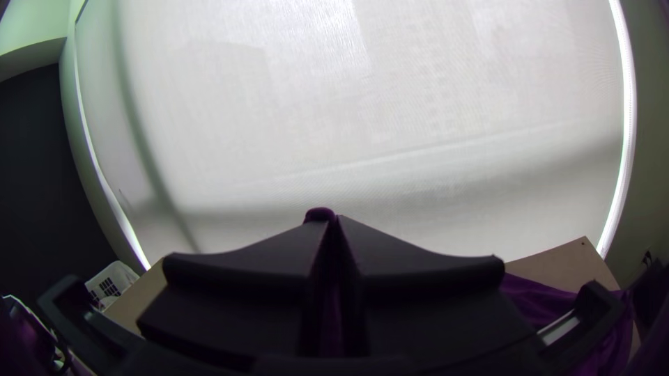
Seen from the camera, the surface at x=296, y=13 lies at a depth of 14.1 in.
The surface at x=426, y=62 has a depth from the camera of 13.5 in.
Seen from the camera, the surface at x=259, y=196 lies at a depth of 20.2 in.
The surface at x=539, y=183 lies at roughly 13.8 in from the camera.
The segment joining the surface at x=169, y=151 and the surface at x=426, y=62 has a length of 25.6 in.
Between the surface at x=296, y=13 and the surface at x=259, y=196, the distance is 15.1 in.
